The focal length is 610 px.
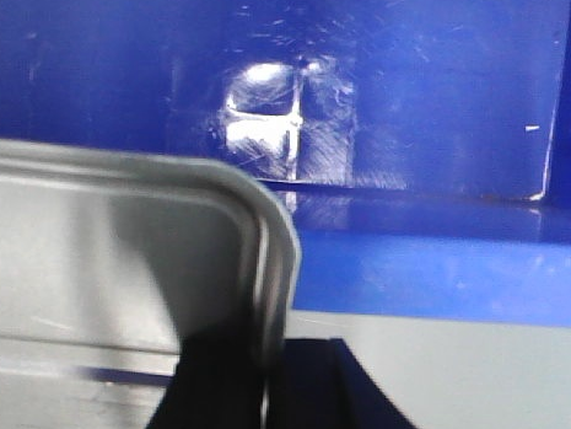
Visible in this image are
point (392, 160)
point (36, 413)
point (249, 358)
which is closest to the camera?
point (249, 358)

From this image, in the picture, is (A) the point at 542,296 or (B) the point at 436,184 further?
(B) the point at 436,184

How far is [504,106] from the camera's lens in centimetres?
28.5

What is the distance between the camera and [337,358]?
0.10 metres

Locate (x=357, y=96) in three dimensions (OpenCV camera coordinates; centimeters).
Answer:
(3.2, -5.3, 27.6)

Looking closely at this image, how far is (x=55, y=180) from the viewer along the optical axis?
0.387ft

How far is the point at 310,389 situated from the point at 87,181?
0.06m

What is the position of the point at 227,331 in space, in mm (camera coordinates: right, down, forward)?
(-11, 23, 117)

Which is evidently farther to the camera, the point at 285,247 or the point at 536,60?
the point at 536,60

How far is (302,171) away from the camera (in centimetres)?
27.4

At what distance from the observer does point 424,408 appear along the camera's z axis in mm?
258

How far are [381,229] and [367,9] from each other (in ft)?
0.55

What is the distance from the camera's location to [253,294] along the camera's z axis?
11.7cm

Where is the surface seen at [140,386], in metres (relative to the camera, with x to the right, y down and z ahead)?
(-0.032, 0.038, 0.135)

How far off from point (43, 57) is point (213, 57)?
7.2 centimetres

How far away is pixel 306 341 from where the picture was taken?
0.11 m

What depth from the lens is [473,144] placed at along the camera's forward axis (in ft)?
0.93

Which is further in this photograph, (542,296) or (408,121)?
(408,121)

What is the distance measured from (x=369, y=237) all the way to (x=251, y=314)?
1.20 inches

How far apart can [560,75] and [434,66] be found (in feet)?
0.19

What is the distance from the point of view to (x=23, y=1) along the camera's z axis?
254 millimetres

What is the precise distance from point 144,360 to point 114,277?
0.02 m

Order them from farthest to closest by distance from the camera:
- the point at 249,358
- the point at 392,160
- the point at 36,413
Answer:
the point at 392,160 → the point at 36,413 → the point at 249,358
